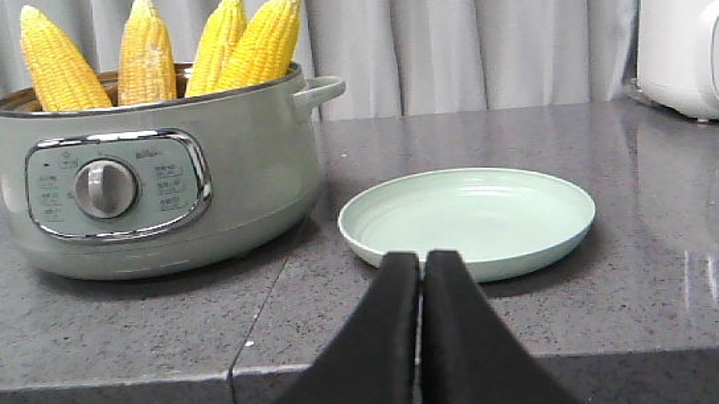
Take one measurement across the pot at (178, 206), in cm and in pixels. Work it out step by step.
Physical span: about 12.2 cm
Edges: (169, 102), (185, 269)
Apparent span = sqrt((185 - 169)^2 + (269 - 102)^2) = 168 px
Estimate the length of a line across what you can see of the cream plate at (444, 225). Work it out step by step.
Physical span: about 19.0 cm
Edges: (339, 225), (590, 225)
Apparent span = 590 - 339 = 251 px
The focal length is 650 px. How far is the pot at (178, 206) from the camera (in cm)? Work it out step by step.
Depth = focal length * physical span / apparent span = 650 * 12.2 / 168 = 47.2 cm
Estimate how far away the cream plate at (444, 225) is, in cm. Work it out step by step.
Depth = focal length * physical span / apparent span = 650 * 19.0 / 251 = 49.2 cm
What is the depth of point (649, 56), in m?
0.881
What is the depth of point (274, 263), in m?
0.512
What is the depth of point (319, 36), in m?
0.983
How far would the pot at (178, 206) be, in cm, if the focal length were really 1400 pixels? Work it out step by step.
Depth = focal length * physical span / apparent span = 1400 * 12.2 / 168 = 101.7 cm
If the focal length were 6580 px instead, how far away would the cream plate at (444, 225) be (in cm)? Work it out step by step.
Depth = focal length * physical span / apparent span = 6580 * 19.0 / 251 = 498.1 cm
